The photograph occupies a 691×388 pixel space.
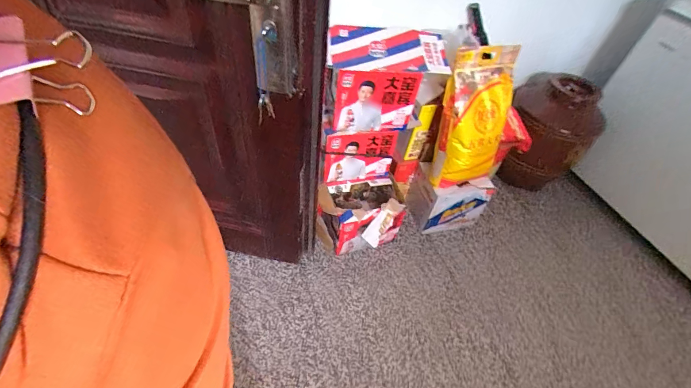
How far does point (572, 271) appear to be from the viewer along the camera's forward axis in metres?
1.448

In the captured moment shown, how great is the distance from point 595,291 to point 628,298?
131 millimetres

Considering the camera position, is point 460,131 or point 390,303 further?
point 390,303

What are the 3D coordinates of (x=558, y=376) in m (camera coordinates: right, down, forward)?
(0.751, 0.644, 1.171)

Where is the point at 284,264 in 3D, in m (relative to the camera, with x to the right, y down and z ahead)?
(-0.248, 0.288, 1.356)

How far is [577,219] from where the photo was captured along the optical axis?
5.332 ft

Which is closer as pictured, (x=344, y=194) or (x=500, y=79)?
(x=500, y=79)

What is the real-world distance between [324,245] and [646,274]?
56.16 inches

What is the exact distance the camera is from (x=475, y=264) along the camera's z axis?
1454mm

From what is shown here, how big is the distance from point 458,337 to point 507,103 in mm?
875

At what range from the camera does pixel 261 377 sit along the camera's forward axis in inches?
42.82

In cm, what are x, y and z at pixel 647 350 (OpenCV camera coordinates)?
(114.2, 59.3, 125.8)

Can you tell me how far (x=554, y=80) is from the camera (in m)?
1.456

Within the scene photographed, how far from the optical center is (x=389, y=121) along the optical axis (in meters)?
1.181

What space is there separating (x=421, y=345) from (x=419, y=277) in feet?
0.878

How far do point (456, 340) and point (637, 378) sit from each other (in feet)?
2.124

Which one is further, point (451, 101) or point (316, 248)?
point (316, 248)

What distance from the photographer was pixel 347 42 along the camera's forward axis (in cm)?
103.8

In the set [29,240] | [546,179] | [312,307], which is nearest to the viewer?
[29,240]

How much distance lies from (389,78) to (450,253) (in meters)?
0.823

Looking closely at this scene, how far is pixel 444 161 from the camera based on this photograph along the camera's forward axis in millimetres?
1262

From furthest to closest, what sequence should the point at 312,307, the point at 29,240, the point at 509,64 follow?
1. the point at 312,307
2. the point at 509,64
3. the point at 29,240

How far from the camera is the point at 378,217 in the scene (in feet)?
4.103
